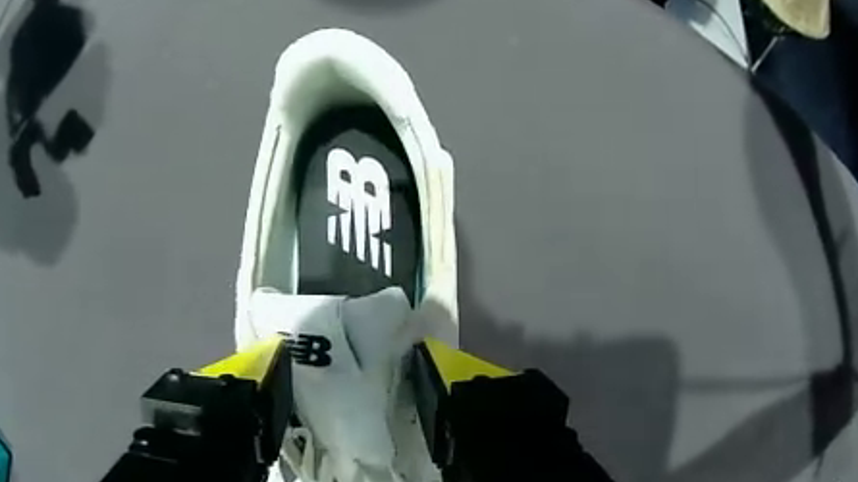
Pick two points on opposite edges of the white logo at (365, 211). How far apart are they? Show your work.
Real size ≈ 2.4 cm
Endpoints: (339, 212), (389, 211)
Size in pixels = √((389 − 339)² + (212 − 211)²) = 50 px
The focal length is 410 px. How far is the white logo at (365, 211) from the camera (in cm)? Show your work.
Depth = focal length × real size ÷ size in pixels = 410 × 2.4 ÷ 50 = 19.7 cm
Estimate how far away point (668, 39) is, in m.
0.256
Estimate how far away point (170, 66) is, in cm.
27.0
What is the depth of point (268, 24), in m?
0.274
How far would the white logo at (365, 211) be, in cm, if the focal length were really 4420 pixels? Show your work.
Depth = focal length × real size ÷ size in pixels = 4420 × 2.4 ÷ 50 = 212.2 cm
